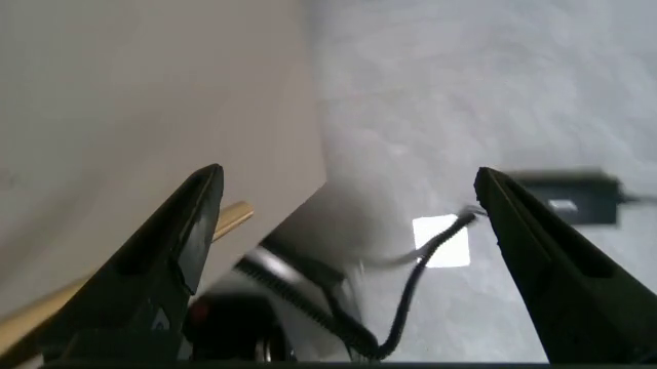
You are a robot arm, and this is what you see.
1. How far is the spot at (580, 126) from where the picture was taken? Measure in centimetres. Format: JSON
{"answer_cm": 62.3}
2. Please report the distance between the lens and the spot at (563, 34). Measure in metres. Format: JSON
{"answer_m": 0.610}
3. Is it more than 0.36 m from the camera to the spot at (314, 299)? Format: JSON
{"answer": true}
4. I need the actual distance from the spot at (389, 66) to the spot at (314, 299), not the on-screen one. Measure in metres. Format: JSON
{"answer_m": 0.470}
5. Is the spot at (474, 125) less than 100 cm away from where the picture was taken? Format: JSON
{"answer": true}
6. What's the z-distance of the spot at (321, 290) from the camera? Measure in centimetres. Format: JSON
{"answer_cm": 54.0}
